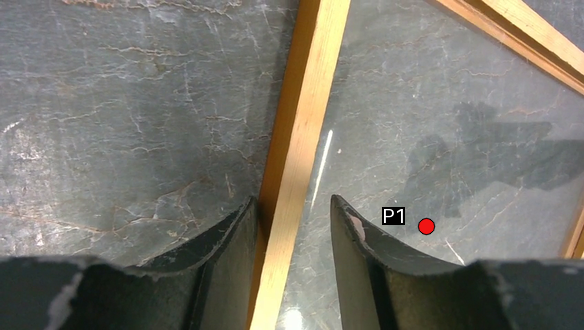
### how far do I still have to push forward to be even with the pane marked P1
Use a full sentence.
Only counting the approach direction, the pane marked P1 is forward of the fingertip plane by 1.1 in.

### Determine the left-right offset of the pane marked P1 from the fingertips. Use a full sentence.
The lateral move that lines the hand up with the pane marked P1 is 4.0 in to the right.

